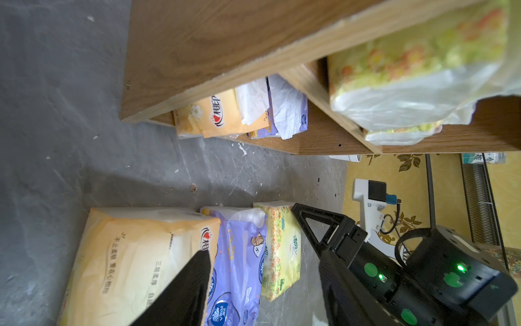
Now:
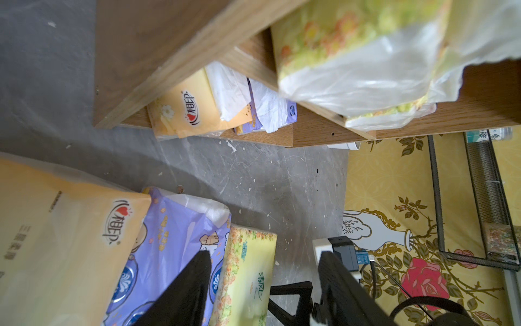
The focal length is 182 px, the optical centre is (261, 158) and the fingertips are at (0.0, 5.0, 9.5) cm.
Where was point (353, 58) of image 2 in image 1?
[414, 84]
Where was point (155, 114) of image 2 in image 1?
[181, 113]
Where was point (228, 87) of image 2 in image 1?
[252, 93]
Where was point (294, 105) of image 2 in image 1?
[306, 115]
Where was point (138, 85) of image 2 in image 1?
[192, 87]
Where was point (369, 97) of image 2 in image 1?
[401, 116]
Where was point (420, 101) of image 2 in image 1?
[439, 122]
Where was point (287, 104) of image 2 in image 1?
[301, 113]
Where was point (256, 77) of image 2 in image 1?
[304, 89]
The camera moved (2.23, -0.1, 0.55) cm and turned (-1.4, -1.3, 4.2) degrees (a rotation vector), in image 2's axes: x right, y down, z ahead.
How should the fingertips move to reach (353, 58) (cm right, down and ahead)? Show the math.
Match in image 1: (414, 84)
Lens distortion: small
Without the rotation = (414, 84) rotated by (1.4, 1.3, -4.2) degrees = (417, 66)
Disparity in x = 417 - 353 = 64 px
Pixels from centre = 417 - 261 = 156 px
Depth = (focal length * move right - pixels from centre * move ahead) / disparity = (182 * 2.23 - 156 * 0.55) / 64 = (405.86 - 85.8) / 64 = 320.06 / 64 = 5.0 cm
Right of the camera = (x - centre x) * depth / focal length = (353 - 261) * 5.0 / 182 = 2.5 cm
Down from the camera = (y - centre y) * depth / focal length = (58 - 158) * 5.0 / 182 = -2.7 cm
From the fingertips = (right, down, depth) - fingertips = (2.5, -2.7, 5.0) - (0.0, 5.0, 9.5) = (2.5, -7.7, -4.5) cm
Between the fingers? no
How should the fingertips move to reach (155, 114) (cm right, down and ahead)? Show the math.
Match in image 1: (181, 113)
Lens distortion: small
Without the rotation = (181, 113) rotated by (1.4, 1.3, -4.2) degrees = (182, 115)
Disparity in x = 182 - 155 = 27 px
Pixels from centre = 182 - 261 = -79 px
Depth = (focal length * move right - pixels from centre * move ahead) / disparity = (182 * 2.23 - (-79) * 0.55) / 27 = (405.86 - (-43.45)) / 27 = 449.31 / 27 = 16.6 cm
Right of the camera ≈ -9.7 cm
Down from the camera ≈ -3.8 cm
From the fingertips = (right, down, depth) - fingertips = (-9.7, -3.8, 16.6) - (0.0, 5.0, 9.5) = (-9.7, -8.8, 7.1) cm
Between the fingers? no
